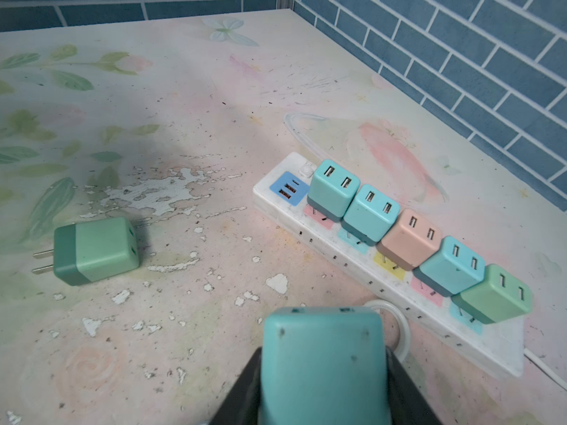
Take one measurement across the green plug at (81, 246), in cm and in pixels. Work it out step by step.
Physical size ≈ 4.6 cm
Opposite edges: (77, 223), (89, 282)
Apparent size = √((89 − 77)² + (282 − 223)²) = 60 px
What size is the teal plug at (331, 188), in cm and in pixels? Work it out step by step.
Physical size ≈ 4.8 cm
Opposite edges: (318, 210), (344, 169)
Apparent size = √((344 − 318)² + (210 − 169)²) = 49 px
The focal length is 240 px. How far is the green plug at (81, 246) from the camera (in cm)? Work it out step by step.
Distance from the camera = focal length × physical size / apparent size = 240 × 4.6 / 60 = 18.4 cm
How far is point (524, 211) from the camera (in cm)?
40.3
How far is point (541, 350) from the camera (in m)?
0.27
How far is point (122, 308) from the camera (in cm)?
19.2
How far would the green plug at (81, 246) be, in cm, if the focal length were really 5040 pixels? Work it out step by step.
Distance from the camera = focal length × physical size / apparent size = 5040 × 4.6 / 60 = 386.4 cm
